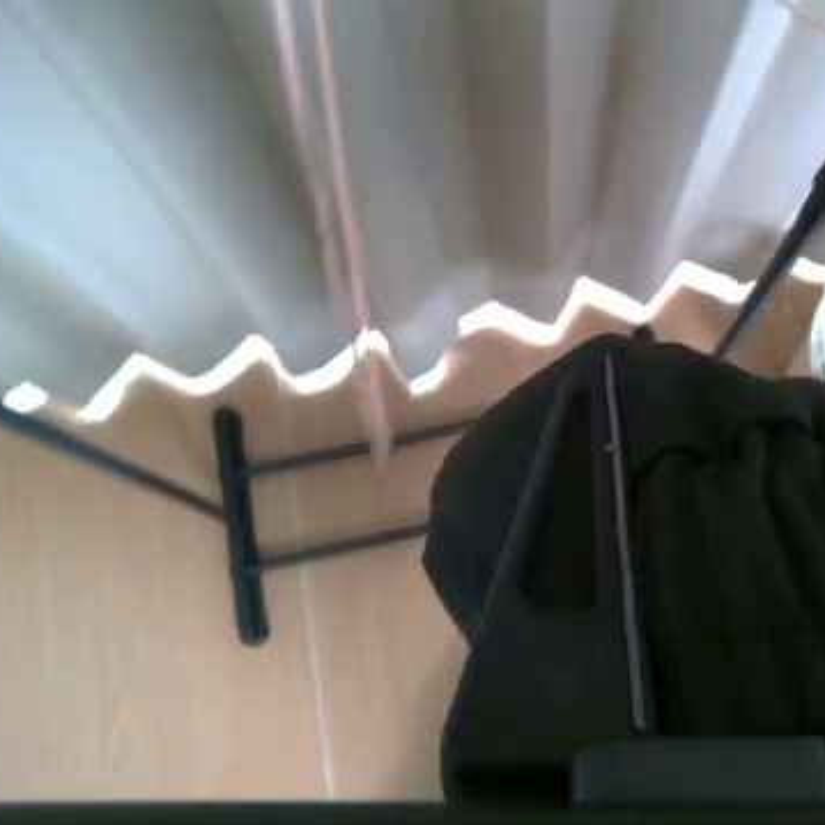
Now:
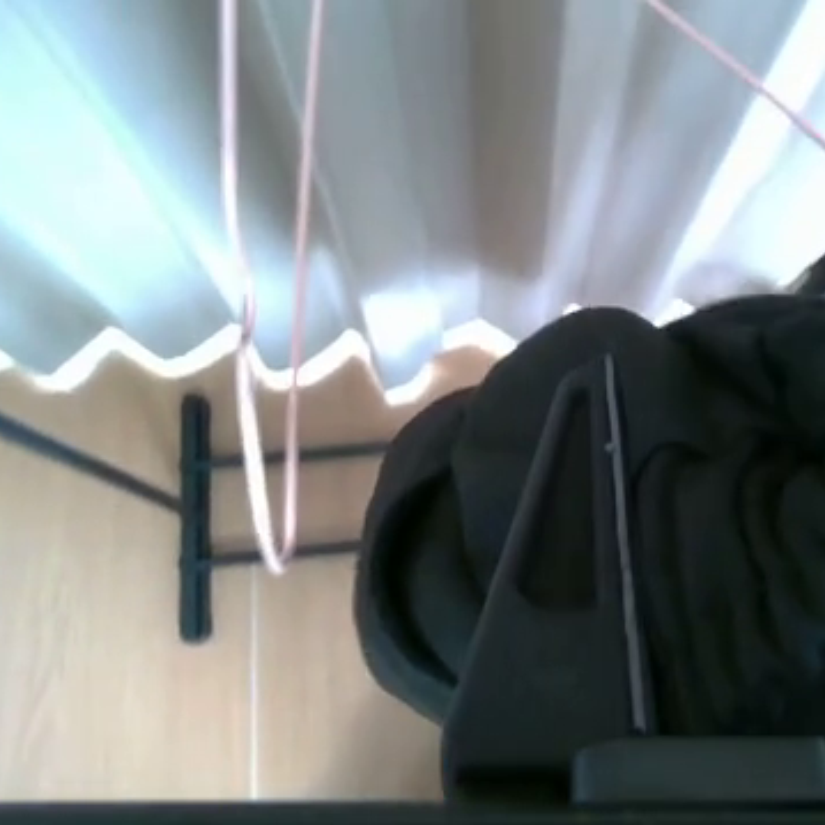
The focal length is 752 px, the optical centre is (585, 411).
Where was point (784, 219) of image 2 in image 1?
[780, 167]
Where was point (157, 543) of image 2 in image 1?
[206, 552]
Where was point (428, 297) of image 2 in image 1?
[442, 289]
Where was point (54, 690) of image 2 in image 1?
[125, 704]
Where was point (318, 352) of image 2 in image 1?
[339, 352]
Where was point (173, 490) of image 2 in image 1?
[215, 501]
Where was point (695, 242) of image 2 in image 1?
[692, 204]
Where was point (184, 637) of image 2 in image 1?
[244, 640]
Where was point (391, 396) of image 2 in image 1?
[415, 386]
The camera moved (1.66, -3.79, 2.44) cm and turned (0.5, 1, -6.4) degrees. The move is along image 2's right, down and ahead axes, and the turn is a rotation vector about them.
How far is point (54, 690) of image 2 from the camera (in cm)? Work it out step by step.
Match in image 1: (125, 704)
Lens distortion: too large to triangulate
Depth by eye ≈ 113.8 cm
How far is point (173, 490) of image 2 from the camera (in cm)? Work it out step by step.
Match in image 1: (215, 501)
Lens distortion: small
Without the rotation = (215, 501) rotated by (-0.5, -1, 6.4) degrees = (190, 466)
Disparity in y = 466 − 490 = -24 px
Pixels from centre = 466 − 411 = 55 px
Depth = (focal length × move down − pixels from centre × move ahead) / disparity = (752 × (-3.79) − 55 × 2.44) / (-24) = (-2850.08 − 134.2) / (-24) = -2984.28 / (-24) = 124.3 cm
